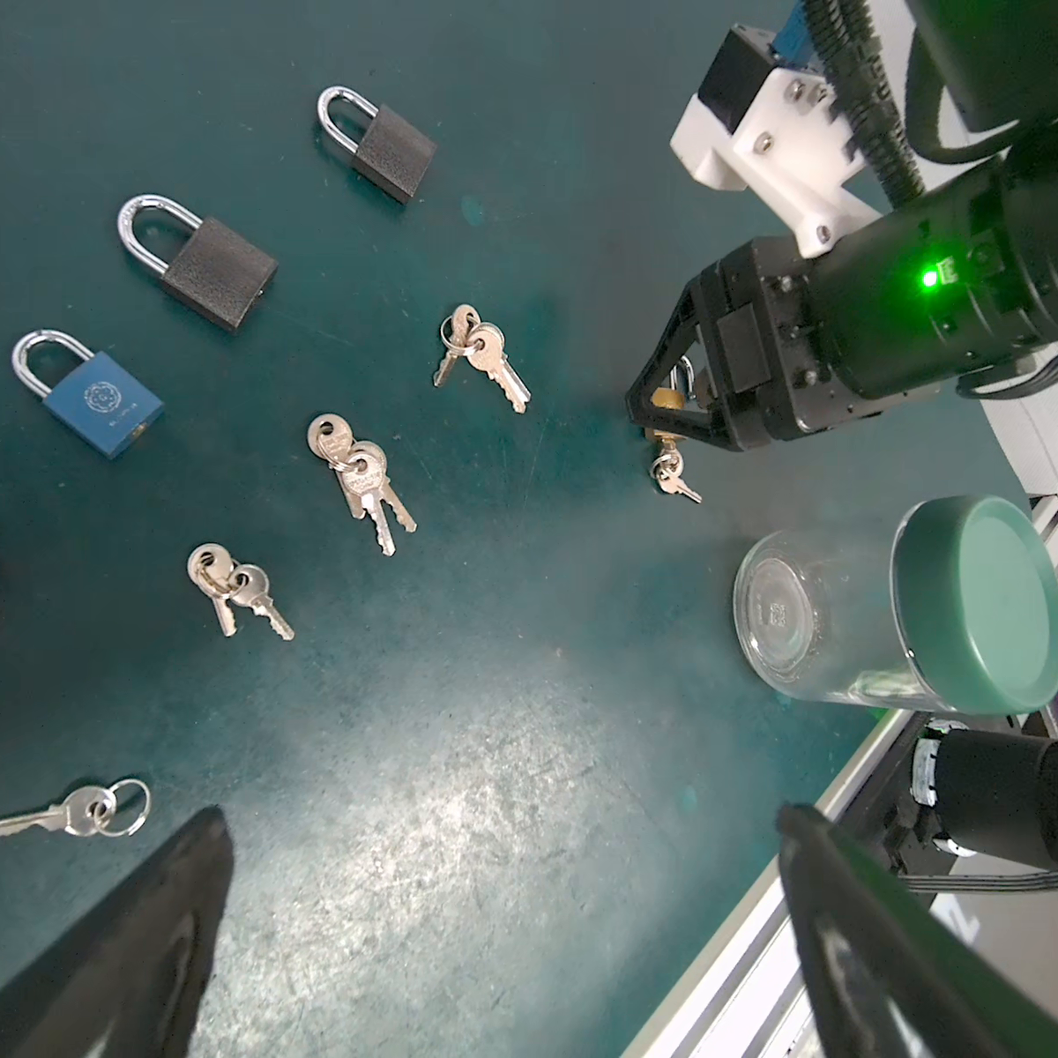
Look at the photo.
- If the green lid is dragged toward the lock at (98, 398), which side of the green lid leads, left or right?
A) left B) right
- A)
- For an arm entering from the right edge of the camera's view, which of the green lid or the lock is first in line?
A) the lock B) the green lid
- B)
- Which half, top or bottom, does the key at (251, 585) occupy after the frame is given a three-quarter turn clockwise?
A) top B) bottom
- B)
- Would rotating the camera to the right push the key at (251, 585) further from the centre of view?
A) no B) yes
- B)
